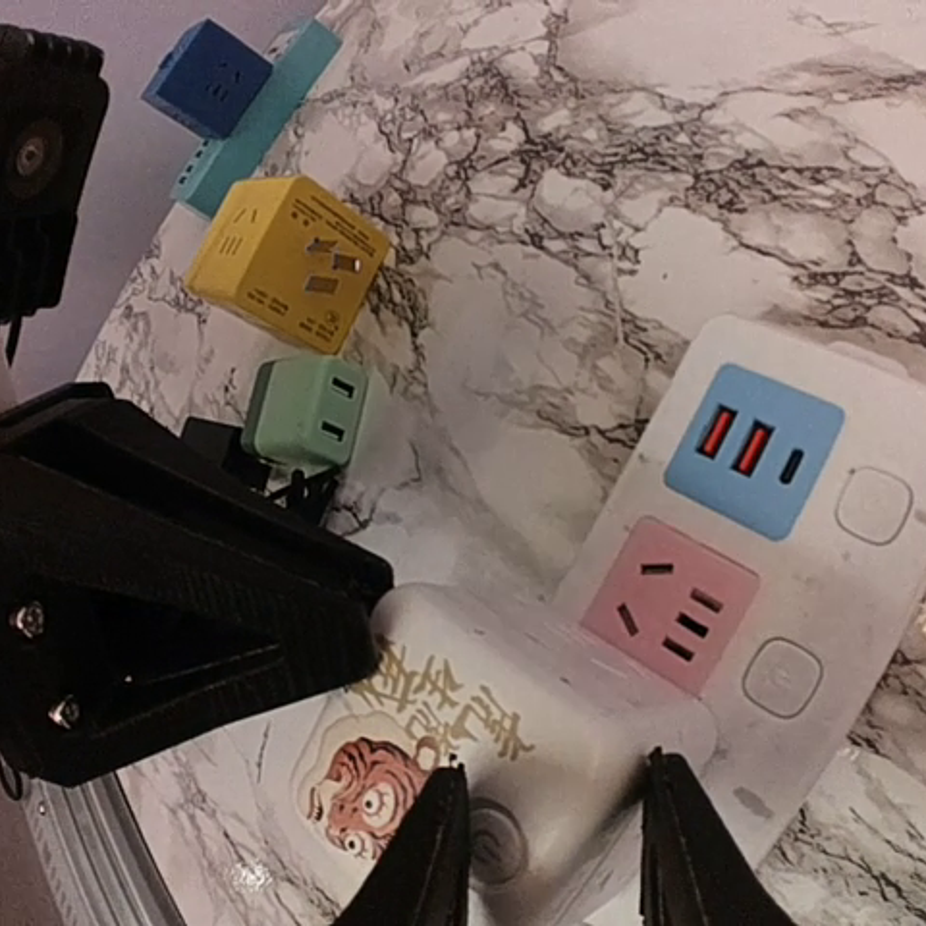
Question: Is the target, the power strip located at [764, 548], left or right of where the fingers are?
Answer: Right

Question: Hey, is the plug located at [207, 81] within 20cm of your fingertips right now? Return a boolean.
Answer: False

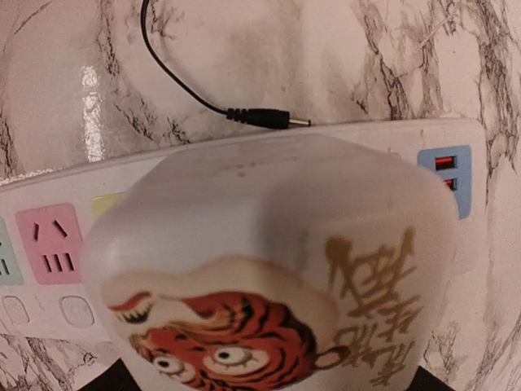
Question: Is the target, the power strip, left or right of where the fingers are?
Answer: Left

